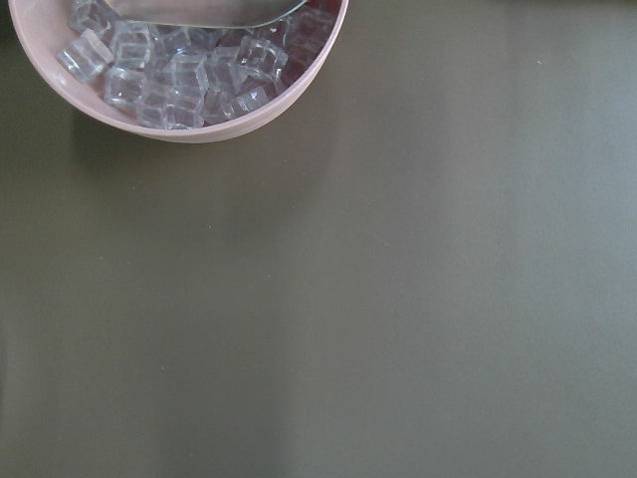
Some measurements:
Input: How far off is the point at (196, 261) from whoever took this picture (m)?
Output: 0.343 m.
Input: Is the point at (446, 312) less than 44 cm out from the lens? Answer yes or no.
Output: Yes.
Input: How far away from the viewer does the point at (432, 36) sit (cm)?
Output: 36.1 cm.
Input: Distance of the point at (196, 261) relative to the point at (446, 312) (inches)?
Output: 7.4 in.
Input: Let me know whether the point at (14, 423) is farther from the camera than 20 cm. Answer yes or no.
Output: Yes.
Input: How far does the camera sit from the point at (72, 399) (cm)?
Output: 33.2 cm.
